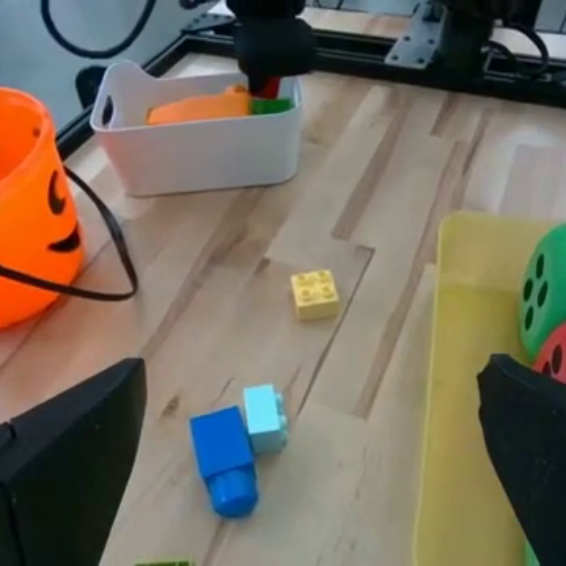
Nudging the yellow tray at (469,535) so it sits further from the image's vertical centre line means moving it which way, right or left?
right

Would the test x > width / 2 evaluate to true for the yellow tray at (469,535)?
yes

